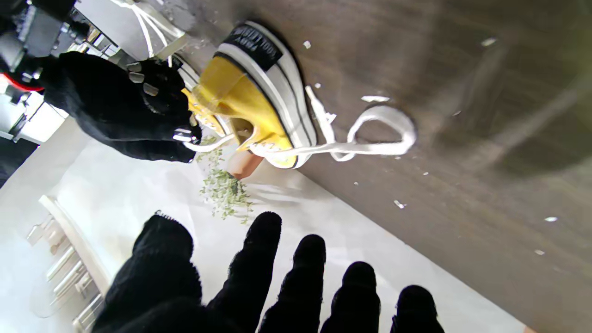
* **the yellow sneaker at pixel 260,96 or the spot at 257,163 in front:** The yellow sneaker at pixel 260,96
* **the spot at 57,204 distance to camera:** 72.6 cm
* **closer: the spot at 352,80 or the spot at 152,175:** The spot at 352,80
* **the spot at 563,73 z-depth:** 7.6 cm
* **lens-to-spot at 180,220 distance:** 63.5 cm
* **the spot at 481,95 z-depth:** 10.3 cm
